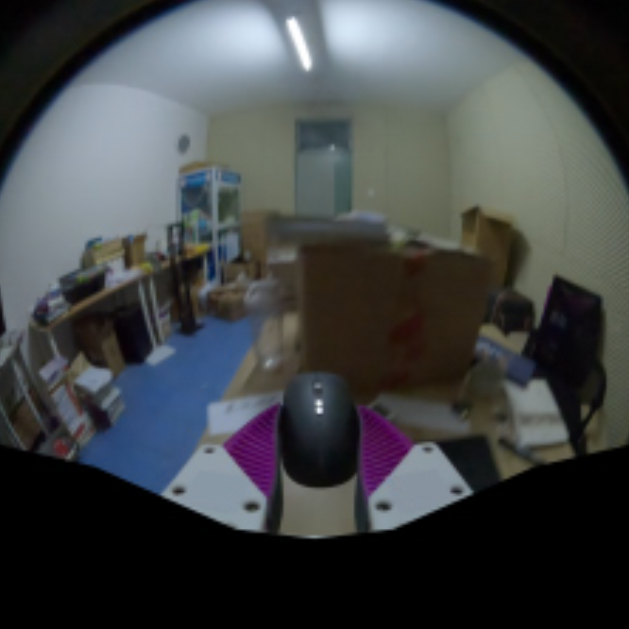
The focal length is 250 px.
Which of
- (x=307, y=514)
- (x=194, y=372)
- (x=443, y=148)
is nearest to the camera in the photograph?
(x=307, y=514)

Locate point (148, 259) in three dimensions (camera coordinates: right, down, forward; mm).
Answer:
(-1666, -554, 2038)

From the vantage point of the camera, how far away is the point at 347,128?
294.6 cm

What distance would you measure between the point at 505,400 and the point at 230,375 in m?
1.732

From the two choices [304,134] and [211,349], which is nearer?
[211,349]

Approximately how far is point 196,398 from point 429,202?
3.779 m

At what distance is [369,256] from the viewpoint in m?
0.409

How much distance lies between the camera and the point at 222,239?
121.27 inches

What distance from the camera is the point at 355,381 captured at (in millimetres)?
511

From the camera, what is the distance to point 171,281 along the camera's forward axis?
8.488 ft

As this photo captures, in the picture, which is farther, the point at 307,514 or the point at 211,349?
the point at 211,349

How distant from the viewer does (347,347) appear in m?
0.474

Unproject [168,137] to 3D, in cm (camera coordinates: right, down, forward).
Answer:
(-197.3, -238.9, 220.4)

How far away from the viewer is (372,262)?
0.413 m

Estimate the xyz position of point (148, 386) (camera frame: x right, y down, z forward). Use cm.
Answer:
(-125.9, 54.9, 151.2)

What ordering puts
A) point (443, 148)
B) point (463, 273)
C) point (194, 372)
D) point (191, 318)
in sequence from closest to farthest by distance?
point (463, 273) < point (194, 372) < point (191, 318) < point (443, 148)

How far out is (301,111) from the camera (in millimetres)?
2901

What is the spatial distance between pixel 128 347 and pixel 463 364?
7.616 feet

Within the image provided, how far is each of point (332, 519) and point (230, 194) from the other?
150.72 inches

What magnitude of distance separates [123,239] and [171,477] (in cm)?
211.9

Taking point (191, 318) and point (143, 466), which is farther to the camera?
point (191, 318)

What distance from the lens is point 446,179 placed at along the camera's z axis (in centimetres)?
298.9

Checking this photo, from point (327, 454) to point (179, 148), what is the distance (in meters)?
3.924
